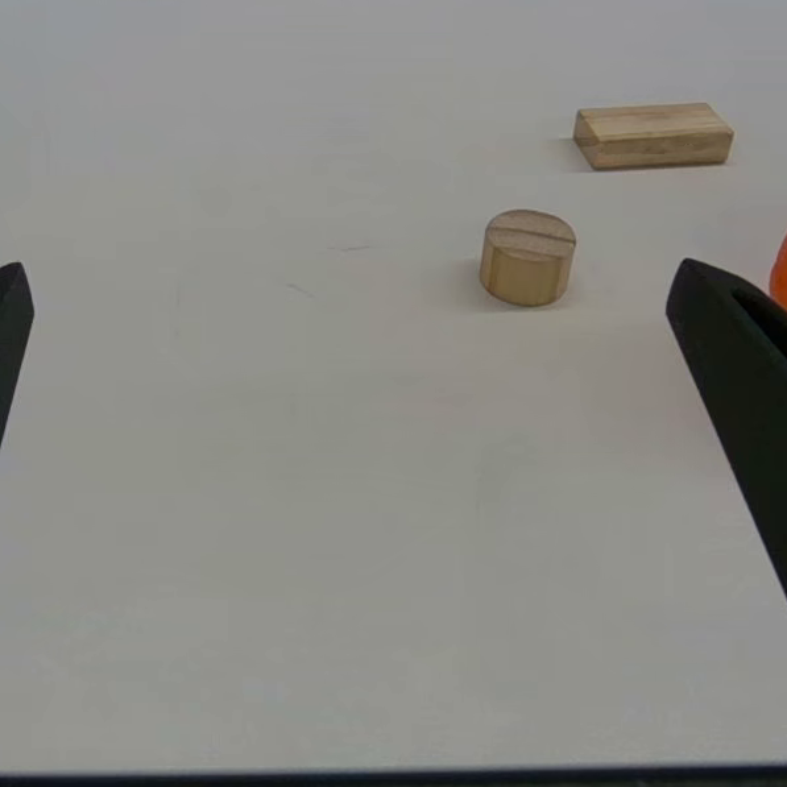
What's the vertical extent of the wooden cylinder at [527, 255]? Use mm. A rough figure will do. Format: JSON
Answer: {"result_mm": 22}
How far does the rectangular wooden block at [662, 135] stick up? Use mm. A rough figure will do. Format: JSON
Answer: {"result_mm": 16}
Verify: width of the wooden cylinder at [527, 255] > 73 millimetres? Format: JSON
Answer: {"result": false}
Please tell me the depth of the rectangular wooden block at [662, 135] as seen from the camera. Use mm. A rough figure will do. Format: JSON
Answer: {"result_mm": 364}
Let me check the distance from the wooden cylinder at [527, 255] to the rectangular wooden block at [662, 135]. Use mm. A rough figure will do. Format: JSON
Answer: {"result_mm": 119}
